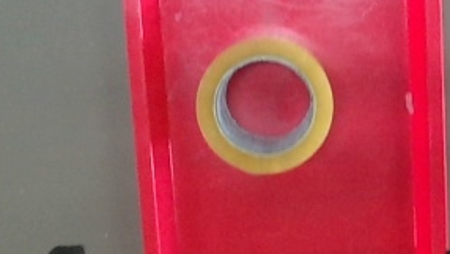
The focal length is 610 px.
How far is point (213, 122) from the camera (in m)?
0.498
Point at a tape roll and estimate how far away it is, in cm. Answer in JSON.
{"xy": [260, 155], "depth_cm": 50.3}
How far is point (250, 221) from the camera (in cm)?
55.6
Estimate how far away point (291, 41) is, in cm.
54.1
